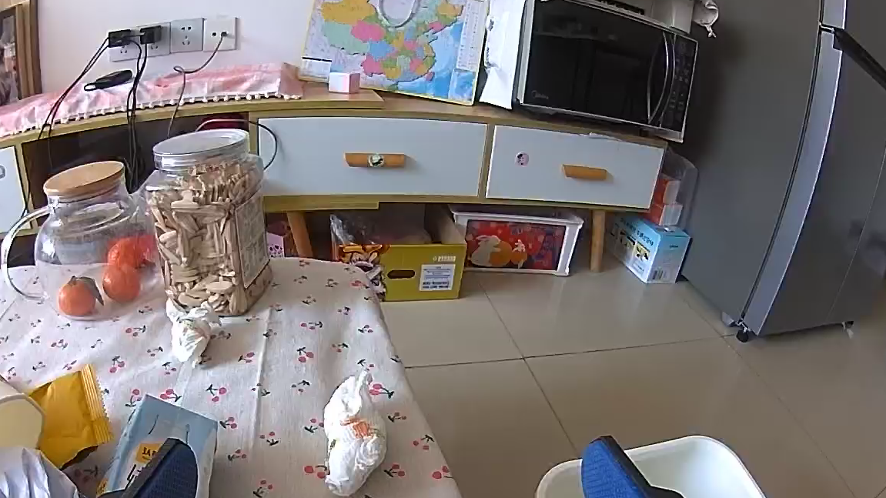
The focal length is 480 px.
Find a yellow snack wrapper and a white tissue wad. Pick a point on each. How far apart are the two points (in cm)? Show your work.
Yellow snack wrapper: pixel (73, 409), depth ~ 22.5 cm
White tissue wad: pixel (355, 429), depth ~ 27.9 cm
Difference across the image ~ 16.2 cm
Depth difference = 27.9 - 22.5 = 5.4 cm
Distance = sqrt(difference across the image**2 + depth difference**2) = sqrt(16.2**2 + 5.4**2) = 17.1 cm
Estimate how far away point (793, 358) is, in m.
0.921
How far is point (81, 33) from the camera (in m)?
0.862
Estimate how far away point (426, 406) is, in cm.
77.1
